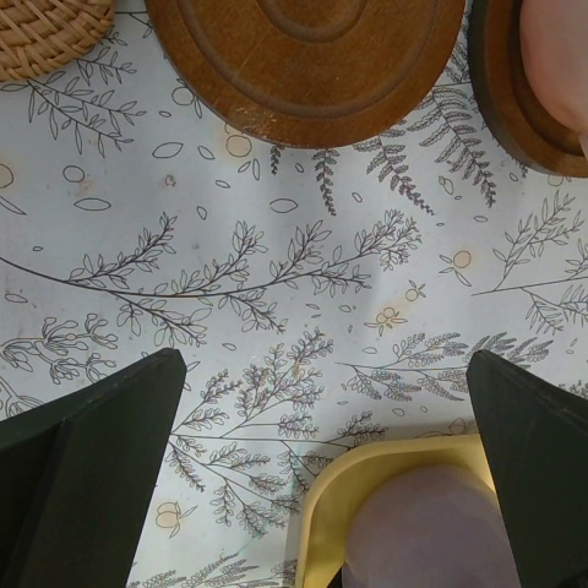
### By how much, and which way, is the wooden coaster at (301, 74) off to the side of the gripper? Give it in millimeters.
left 8

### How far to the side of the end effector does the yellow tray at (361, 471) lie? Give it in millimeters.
right 16

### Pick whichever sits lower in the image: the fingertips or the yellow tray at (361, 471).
The yellow tray at (361, 471).

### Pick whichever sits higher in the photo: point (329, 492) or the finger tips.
The finger tips.

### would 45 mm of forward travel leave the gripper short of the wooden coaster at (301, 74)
Yes.

